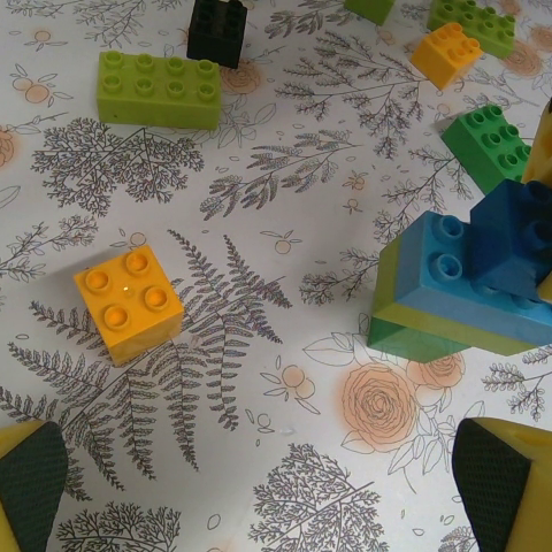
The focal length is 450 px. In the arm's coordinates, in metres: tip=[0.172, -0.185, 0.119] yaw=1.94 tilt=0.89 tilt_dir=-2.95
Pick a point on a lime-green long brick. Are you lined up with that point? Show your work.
Lime-green long brick: at (160, 87)
Where the gripper would land if lowered vertically: (205, 459)
Offset right in the picture ≈ -0.032 m
Offset up in the picture ≈ 0.181 m
Picture right, in the arm's axes = (cos(yaw), sin(yaw)) = (cos(1.94), sin(1.94)) = (-0.361, 0.933)
Picture up, in the arm's axes = (-sin(yaw), cos(yaw)) = (-0.933, -0.361)
Move = offset right × picture right + offset up × picture up = -0.032 × (-0.361, 0.933) + 0.181 × (-0.933, -0.361) = (-0.157, -0.095) m
Target = tip + move = (0.172, -0.185) + (-0.157, -0.095) = (0.015, -0.280) m
Distance to move = √((-0.157)² + (-0.095)²) = 0.184 m
Lined up (within 0.02 m)? 0.184 ≥ 0.02, so no
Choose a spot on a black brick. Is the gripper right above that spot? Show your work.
Black brick: at (217, 28)
Where the gripper would land if lowered vertically: (205, 459)
Offset right in the picture ≈ -0.002 m
Offset up in the picture ≈ 0.232 m
Picture right, in the arm's axes = (cos(yaw), sin(yaw)) = (cos(1.94), sin(1.94)) = (-0.361, 0.933)
Picture up, in the arm's axes = (-sin(yaw), cos(yaw)) = (-0.933, -0.361)
Move = offset right × picture right + offset up × picture up = -0.002 × (-0.361, 0.933) + 0.232 × (-0.933, -0.361) = (-0.216, -0.086) m
Target = tip + move = (0.172, -0.185) + (-0.216, -0.086) = (-0.044, -0.271) m
Distance to move = √((-0.216)² + (-0.086)²) = 0.232 m
Lined up (within 0.02 m)? 0.232 ≥ 0.02, so no
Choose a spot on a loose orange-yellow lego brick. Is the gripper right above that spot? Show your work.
Loose orange-yellow lego brick: at (128, 301)
Where the gripper would land if lowered vertically: (205, 459)
Offset right in the picture ≈ -0.035 m
Offset up in the picture ≈ 0.054 m
Picture right, in the arm's axes = (cos(yaw), sin(yaw)) = (cos(1.94), sin(1.94)) = (-0.361, 0.933)
Picture up, in the arm's axes = (-sin(yaw), cos(yaw)) = (-0.933, -0.361)
Move = offset right × picture right + offset up × picture up = -0.035 × (-0.361, 0.933) + 0.054 × (-0.933, -0.361) = (-0.038, -0.052) m
Target = tip + move = (0.172, -0.185) + (-0.038, -0.052) = (0.134, -0.237) m
Distance to move = √((-0.038)² + (-0.052)²) = 0.064 m
Lined up (within 0.02 m)? 0.064 ≥ 0.02, so no
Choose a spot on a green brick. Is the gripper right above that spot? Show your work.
Green brick: at (488, 143)
Where the gripper would land if lowered vertically: (205, 459)
Offset right in the picture ≈ 0.160 m
Offset up in the picture ≈ 0.172 m
Picture right, in the arm's axes = (cos(yaw), sin(yaw)) = (cos(1.94), sin(1.94)) = (-0.361, 0.933)
Picture up, in the arm's axes = (-sin(yaw), cos(yaw)) = (-0.933, -0.361)
Move = offset right × picture right + offset up × picture up = 0.160 × (-0.361, 0.933) + 0.172 × (-0.933, -0.361) = (-0.218, 0.087) m
Target = tip + move = (0.172, -0.185) + (-0.218, 0.087) = (-0.046, -0.098) m
Distance to move = √((-0.218)² + 0.087²) = 0.235 m
Lined up (within 0.02 m)? 0.235 ≥ 0.02, so no
